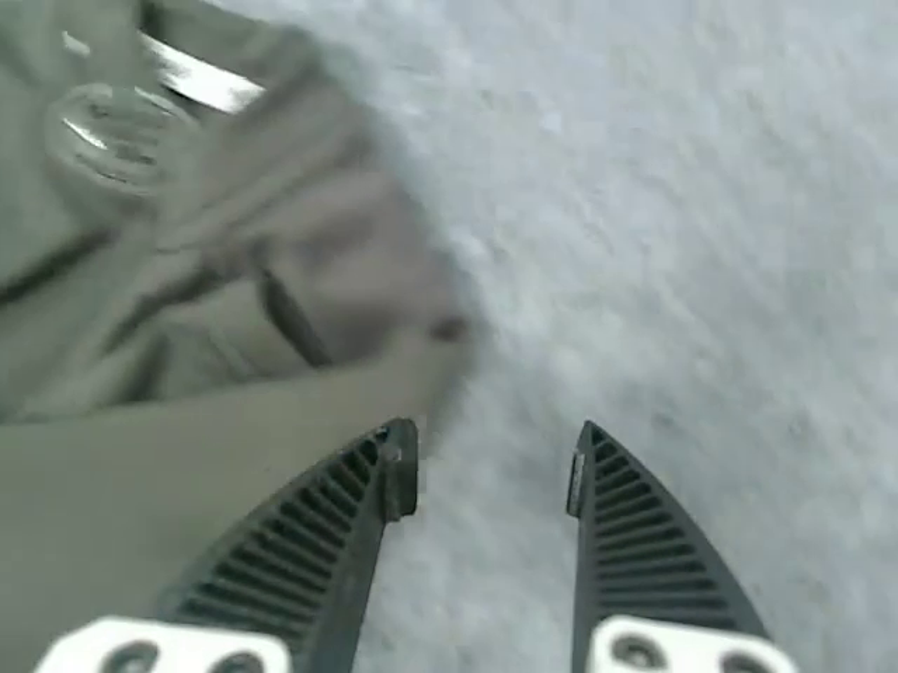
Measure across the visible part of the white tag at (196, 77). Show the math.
True size ≈ 1.1 cm
Edge pixels: (188, 96), (203, 62)
Apparent size = √((203 − 188)² + (96 − 62)²) = 37 px
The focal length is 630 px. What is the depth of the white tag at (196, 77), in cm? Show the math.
Distance from the camera = focal length × true size / apparent size = 630 × 1.1 / 37 = 18.7 cm
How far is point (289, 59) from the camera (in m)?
0.18
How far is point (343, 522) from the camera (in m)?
0.10
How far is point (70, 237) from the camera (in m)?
0.17
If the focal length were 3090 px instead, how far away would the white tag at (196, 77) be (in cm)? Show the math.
Distance from the camera = focal length × true size / apparent size = 3090 × 1.1 / 37 = 91.9 cm
